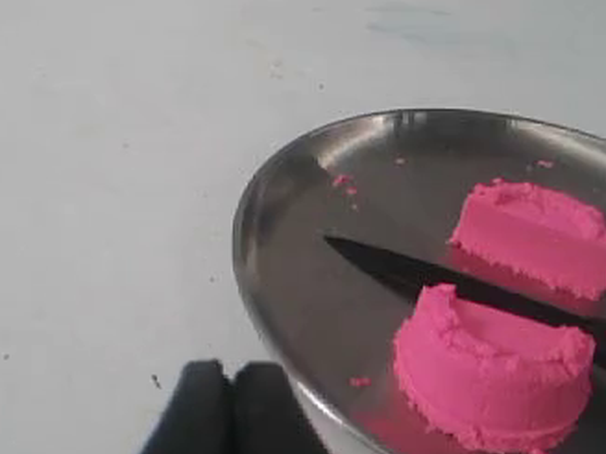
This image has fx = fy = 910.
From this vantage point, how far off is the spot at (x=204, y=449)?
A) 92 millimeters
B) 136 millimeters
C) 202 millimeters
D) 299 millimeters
A

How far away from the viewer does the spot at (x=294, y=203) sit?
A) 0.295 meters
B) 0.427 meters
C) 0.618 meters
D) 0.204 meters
B

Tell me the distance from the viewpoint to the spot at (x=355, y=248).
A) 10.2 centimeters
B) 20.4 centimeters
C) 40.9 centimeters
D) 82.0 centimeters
C

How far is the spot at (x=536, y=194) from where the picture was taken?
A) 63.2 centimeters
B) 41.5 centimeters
B

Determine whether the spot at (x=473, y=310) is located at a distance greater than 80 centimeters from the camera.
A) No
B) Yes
A

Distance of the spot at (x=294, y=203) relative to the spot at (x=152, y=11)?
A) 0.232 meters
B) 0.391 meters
A

